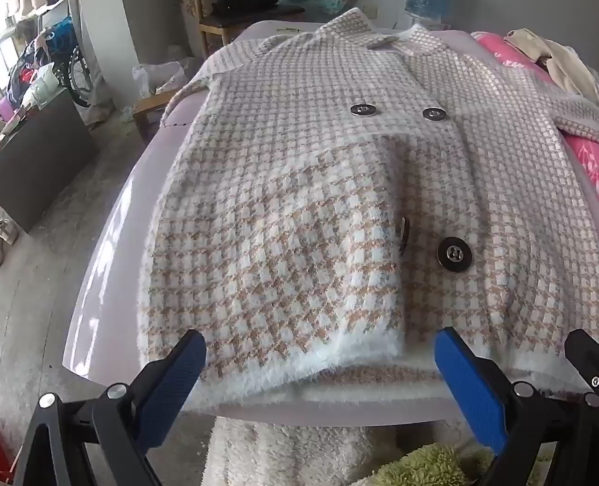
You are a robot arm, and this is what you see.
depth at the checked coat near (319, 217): 19.1cm.
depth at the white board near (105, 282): 21.5cm.
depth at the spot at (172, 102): 36.0cm.
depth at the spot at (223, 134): 27.6cm.
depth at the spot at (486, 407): 5.6cm.
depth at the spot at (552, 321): 15.2cm.
